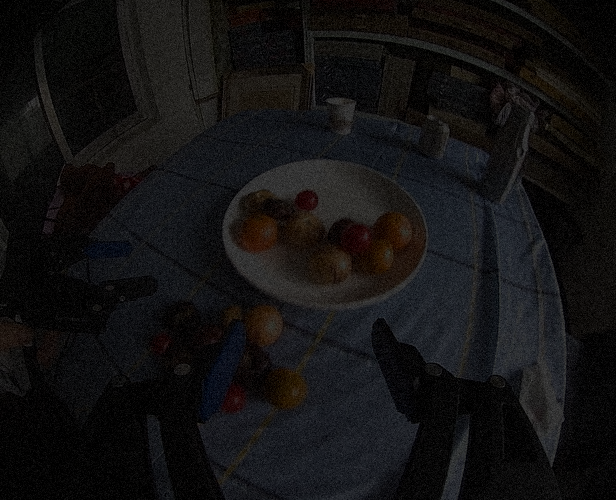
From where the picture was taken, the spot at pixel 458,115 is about 90.9 cm away.
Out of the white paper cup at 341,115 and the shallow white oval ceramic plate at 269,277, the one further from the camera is the white paper cup.
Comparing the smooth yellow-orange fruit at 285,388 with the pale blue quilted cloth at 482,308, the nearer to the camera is the smooth yellow-orange fruit.
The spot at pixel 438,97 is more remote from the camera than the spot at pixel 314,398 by 70.0 cm.
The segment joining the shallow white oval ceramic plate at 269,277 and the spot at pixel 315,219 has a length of 8.6 cm.
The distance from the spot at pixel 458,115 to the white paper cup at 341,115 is 95.9 cm.
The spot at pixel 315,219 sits 27.7 cm from the camera.
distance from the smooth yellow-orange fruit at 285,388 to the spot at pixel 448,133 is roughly 54.5 cm
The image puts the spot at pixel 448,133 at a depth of 39.4 cm.
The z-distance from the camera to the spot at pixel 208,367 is 7.8 cm.
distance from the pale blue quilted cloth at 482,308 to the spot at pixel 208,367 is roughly 29.5 cm
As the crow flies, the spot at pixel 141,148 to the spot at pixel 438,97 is 166.6 cm.
